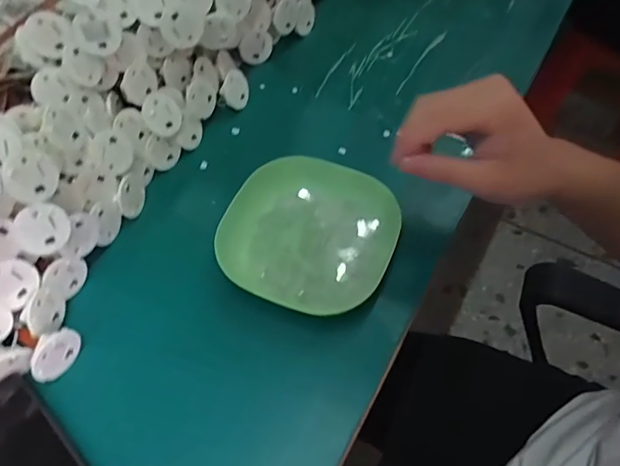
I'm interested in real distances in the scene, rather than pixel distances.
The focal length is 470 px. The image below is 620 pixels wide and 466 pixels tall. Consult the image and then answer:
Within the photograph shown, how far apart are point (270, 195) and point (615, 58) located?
817 mm

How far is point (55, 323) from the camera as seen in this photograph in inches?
14.65

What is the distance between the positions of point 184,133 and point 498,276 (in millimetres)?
998

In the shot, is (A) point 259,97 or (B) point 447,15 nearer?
(A) point 259,97

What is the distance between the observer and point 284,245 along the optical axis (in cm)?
41.7

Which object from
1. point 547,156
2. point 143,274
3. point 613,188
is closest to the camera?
point 547,156

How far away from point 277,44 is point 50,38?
244mm

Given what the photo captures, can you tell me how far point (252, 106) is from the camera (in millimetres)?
513

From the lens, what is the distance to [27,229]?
0.351 m

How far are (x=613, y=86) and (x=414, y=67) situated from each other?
3.340ft

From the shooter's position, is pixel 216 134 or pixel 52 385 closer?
pixel 52 385

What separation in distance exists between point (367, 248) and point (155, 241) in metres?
0.191

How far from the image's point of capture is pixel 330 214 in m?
0.431

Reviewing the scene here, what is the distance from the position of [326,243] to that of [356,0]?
16.07 inches

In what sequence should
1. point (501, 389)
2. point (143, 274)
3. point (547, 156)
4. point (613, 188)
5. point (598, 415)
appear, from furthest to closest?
point (501, 389), point (598, 415), point (143, 274), point (613, 188), point (547, 156)

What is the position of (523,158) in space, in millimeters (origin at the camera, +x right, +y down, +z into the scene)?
(140, -49, 311)

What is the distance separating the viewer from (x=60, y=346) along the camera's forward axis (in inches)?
13.67

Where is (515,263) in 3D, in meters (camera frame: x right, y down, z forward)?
(0.538, 0.080, 1.241)

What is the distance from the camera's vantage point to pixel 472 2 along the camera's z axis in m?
0.608

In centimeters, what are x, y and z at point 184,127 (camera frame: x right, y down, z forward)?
(-12.5, -10.5, 47.1)

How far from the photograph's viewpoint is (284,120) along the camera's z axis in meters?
0.511

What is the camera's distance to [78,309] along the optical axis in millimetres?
391

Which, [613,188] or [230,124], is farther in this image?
[230,124]
